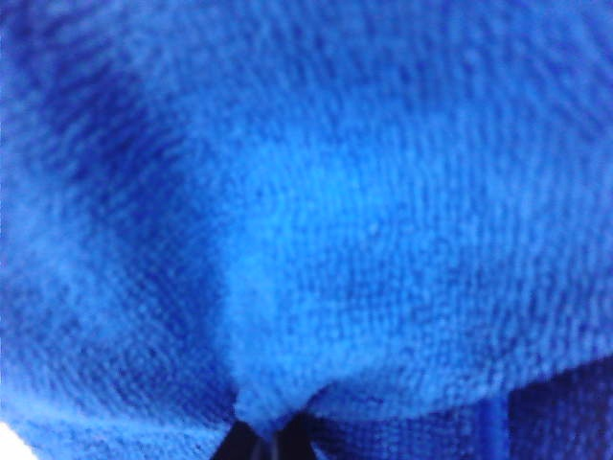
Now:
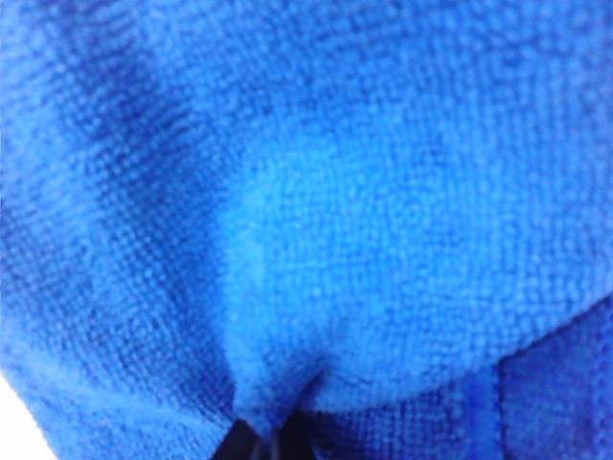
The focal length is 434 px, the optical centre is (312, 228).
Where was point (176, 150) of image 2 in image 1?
moved
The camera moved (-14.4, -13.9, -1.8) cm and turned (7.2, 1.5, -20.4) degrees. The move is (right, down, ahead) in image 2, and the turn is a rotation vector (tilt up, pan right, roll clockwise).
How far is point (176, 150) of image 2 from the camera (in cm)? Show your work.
Match in image 1: it moved, so can't triangulate
Depth ≈ 8.3 cm
